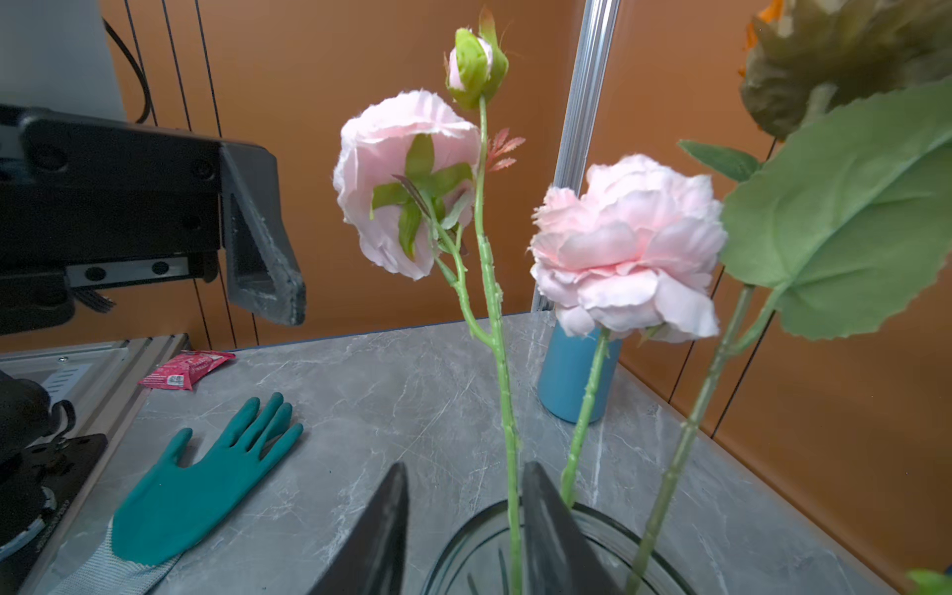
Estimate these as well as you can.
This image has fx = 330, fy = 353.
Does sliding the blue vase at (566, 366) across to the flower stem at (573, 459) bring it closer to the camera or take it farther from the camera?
closer

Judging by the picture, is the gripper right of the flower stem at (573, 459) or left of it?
left

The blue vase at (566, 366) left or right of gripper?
right

